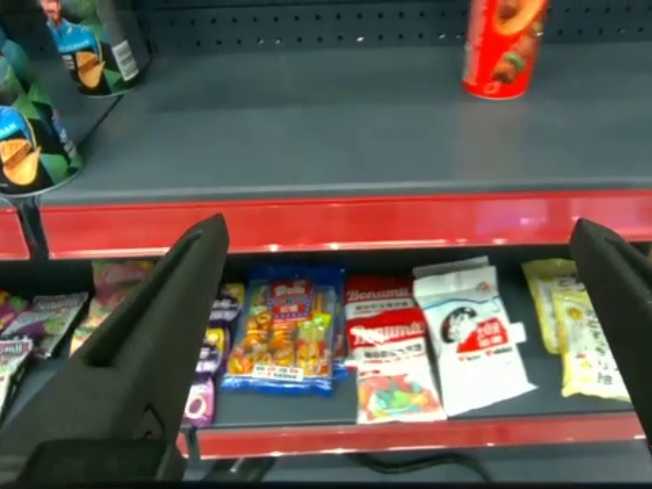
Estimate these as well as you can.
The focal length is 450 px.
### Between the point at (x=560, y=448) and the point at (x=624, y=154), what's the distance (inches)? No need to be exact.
about 33in

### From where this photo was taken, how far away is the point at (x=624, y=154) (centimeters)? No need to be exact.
about 35cm

